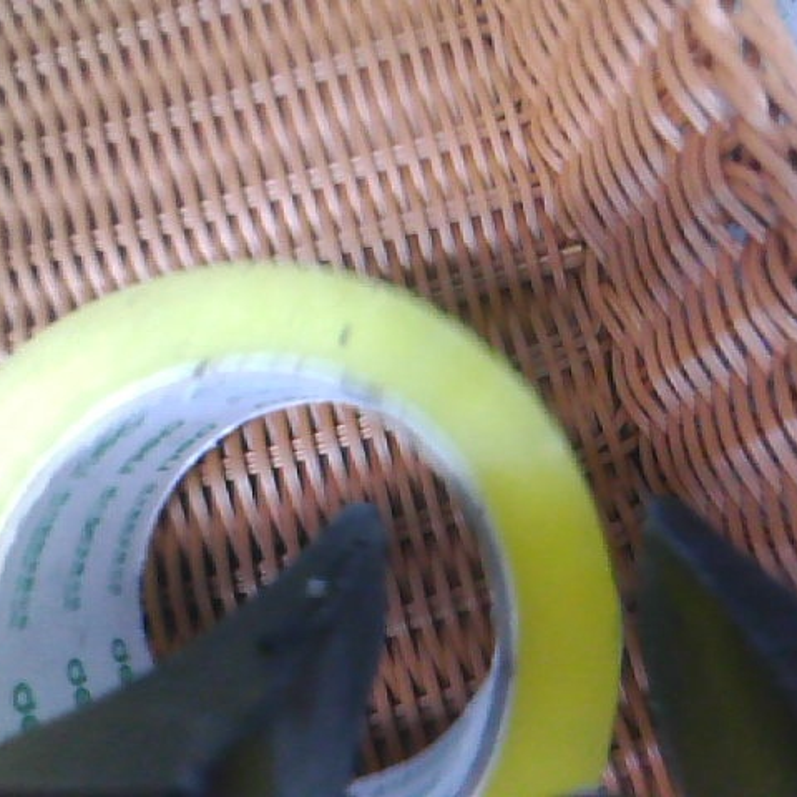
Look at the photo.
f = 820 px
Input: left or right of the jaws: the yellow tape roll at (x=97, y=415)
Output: From what I can see, left.
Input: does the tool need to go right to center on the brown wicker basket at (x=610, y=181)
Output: yep
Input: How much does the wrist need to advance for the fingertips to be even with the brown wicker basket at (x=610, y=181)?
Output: About 8.0 cm, forward only.
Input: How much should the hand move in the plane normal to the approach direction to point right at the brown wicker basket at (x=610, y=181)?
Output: It's 2.4 cm right and 4.7 cm up in the gripper's frame.
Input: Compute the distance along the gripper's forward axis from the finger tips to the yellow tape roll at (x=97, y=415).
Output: That'd be 2.4 cm.
